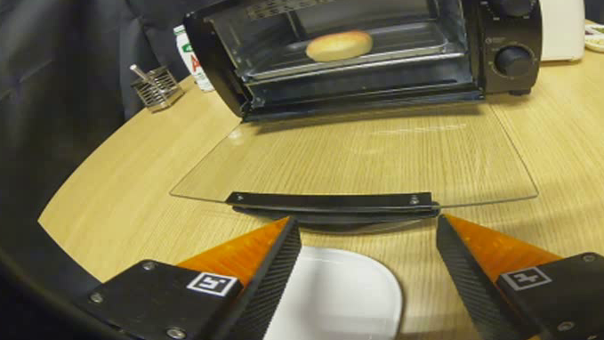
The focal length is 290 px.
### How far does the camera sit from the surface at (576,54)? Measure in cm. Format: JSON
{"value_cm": 22.5}

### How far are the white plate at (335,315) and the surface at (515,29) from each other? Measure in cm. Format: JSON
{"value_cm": 28.8}

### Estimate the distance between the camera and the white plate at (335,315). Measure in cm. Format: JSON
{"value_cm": 15.4}

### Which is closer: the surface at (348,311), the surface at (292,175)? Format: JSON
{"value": "surface at (348,311)"}

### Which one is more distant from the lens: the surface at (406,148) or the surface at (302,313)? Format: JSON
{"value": "surface at (406,148)"}

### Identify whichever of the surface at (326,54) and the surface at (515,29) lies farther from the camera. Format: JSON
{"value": "surface at (326,54)"}

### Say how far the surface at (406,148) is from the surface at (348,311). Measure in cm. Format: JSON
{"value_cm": 16.7}

